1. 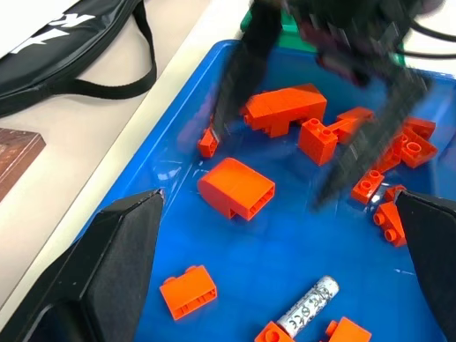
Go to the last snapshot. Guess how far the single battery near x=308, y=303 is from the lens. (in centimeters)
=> about 20.0 cm
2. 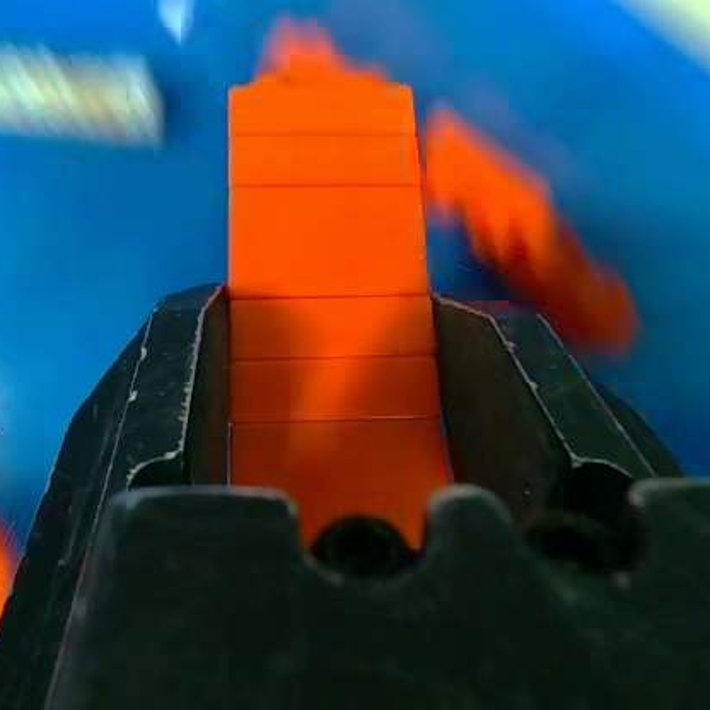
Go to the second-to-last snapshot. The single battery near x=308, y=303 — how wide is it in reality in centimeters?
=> about 1.2 cm
